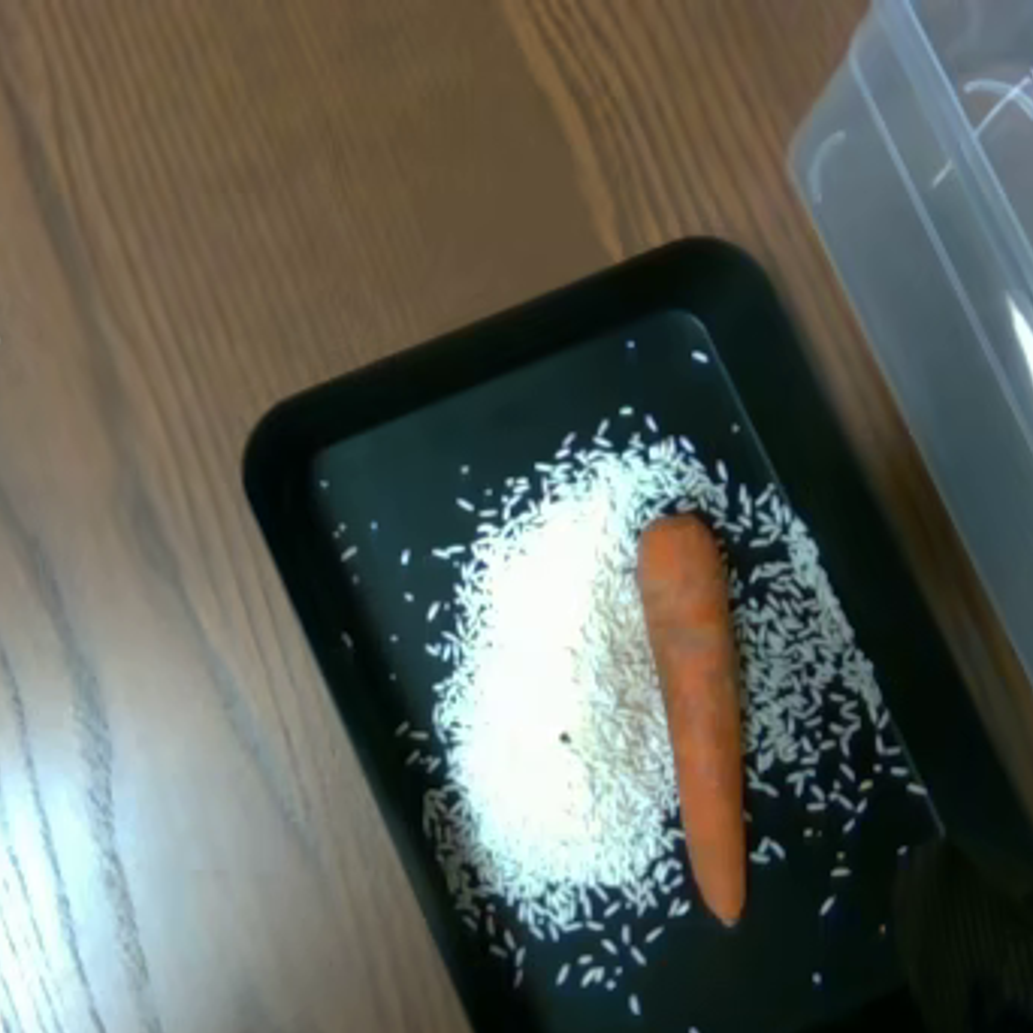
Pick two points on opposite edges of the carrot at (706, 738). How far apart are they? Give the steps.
Physical span ≈ 13.8 cm
Edge pixels: (673, 516), (733, 919)
Apparent span = √((733 - 673)² + (919 - 516)²) = 407 px
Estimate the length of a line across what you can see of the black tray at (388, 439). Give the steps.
Physical span ≈ 20.0 cm
Edge pixels: (392, 831), (919, 604)
Apparent span = √((919 - 392)² + (831 - 604)²) = 574 px
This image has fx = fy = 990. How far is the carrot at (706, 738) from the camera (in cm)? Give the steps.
Depth = focal length · physical span / apparent span = 990 · 13.8 / 407 = 33.6 cm
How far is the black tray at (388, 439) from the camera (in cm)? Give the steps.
Depth = focal length · physical span / apparent span = 990 · 20.0 / 574 = 34.5 cm
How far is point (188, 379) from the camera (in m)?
0.35
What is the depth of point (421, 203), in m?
0.37
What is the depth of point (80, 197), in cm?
36.2
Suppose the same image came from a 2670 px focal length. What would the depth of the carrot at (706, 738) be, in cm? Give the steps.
Depth = focal length · physical span / apparent span = 2670 · 13.8 / 407 = 90.5 cm
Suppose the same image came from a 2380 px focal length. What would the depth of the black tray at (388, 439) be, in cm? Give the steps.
Depth = focal length · physical span / apparent span = 2380 · 20.0 / 574 = 82.9 cm
